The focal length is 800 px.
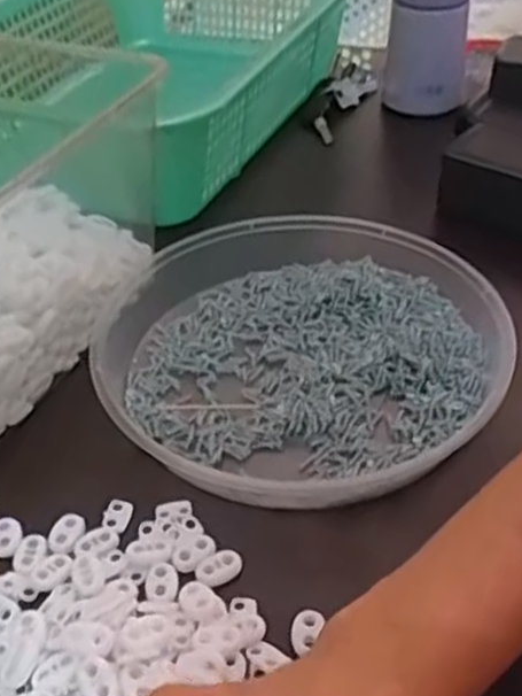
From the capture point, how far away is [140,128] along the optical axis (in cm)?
51.9

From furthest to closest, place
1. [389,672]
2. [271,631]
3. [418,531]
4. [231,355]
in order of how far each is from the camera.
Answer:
[231,355]
[418,531]
[271,631]
[389,672]

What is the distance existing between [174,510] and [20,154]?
0.342 meters

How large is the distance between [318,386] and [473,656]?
0.230m

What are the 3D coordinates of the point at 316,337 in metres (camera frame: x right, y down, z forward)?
(0.034, -0.006, 0.502)

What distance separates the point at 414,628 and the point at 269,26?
2.411 feet

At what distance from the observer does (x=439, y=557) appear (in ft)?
0.928

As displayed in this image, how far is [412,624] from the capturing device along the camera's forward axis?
0.847 feet

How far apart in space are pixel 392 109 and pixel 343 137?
0.063m

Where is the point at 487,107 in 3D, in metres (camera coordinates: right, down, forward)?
(0.174, -0.184, 0.636)

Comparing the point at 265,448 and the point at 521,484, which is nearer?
the point at 521,484

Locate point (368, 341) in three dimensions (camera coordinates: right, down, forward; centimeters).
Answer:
(6.5, -0.3, 48.7)

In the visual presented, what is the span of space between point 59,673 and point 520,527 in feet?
0.650

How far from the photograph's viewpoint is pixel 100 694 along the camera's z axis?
0.316 m

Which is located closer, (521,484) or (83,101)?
(521,484)

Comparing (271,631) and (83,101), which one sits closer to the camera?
(271,631)

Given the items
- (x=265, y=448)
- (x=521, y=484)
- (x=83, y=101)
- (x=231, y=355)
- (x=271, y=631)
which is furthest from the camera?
(x=83, y=101)

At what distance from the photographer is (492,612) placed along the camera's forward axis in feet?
0.860

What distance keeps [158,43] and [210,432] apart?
0.604m

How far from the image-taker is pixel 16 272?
0.466 metres

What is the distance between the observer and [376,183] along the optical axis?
2.257ft

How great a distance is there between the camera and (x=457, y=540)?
11.29 inches

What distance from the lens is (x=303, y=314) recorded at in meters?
0.520
